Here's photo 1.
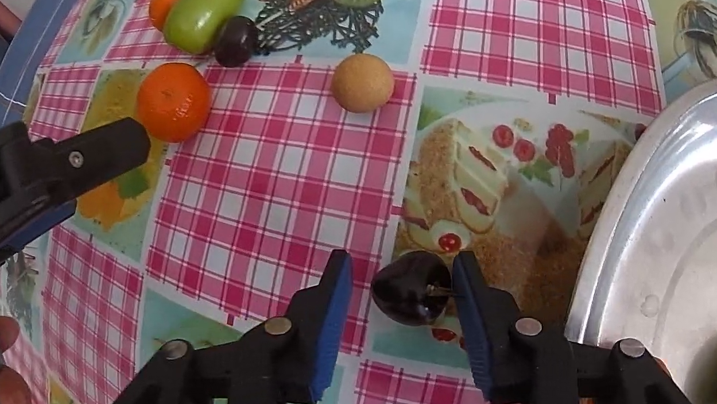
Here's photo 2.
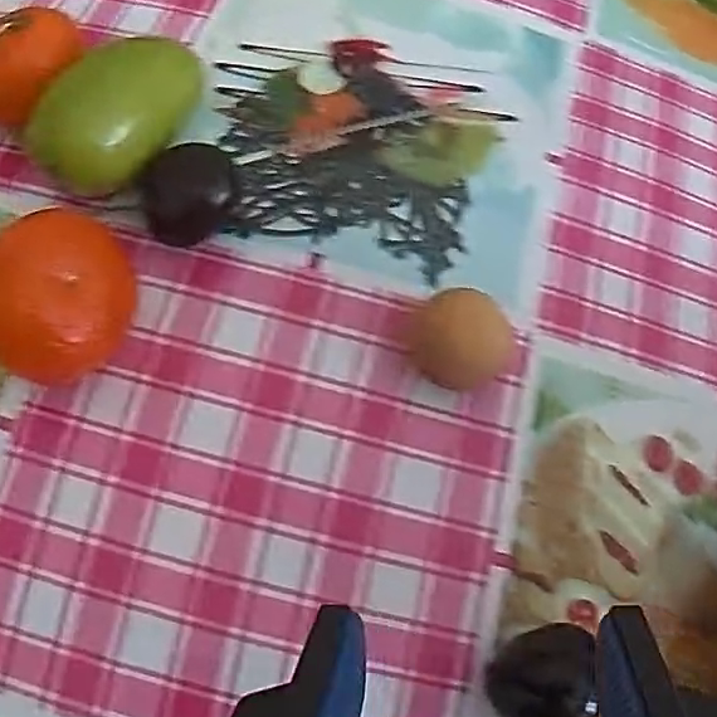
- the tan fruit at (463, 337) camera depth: 18.2 centimetres
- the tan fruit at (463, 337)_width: 2.6 centimetres
